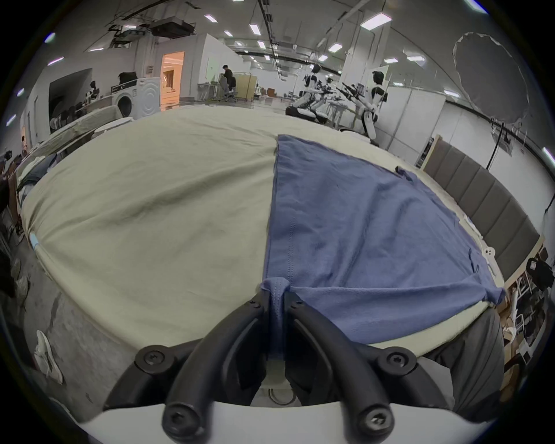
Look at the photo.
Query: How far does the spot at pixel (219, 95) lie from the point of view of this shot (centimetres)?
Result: roughly 525.3 centimeters
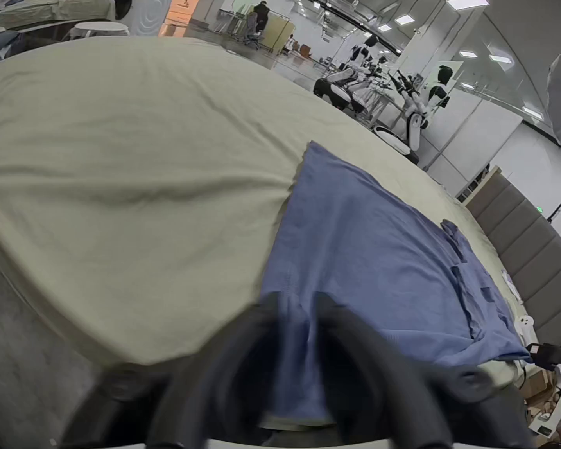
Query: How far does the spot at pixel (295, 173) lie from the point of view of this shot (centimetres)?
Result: roughly 31.6 centimeters
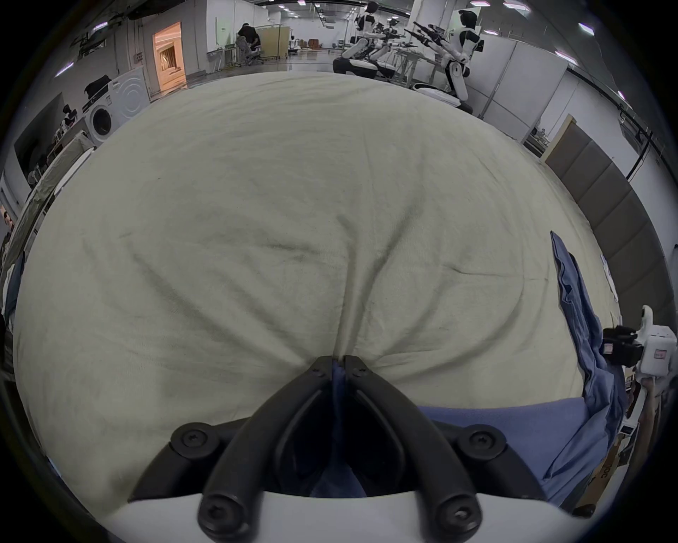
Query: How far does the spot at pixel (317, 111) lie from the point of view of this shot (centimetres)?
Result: roughly 22.6 centimeters
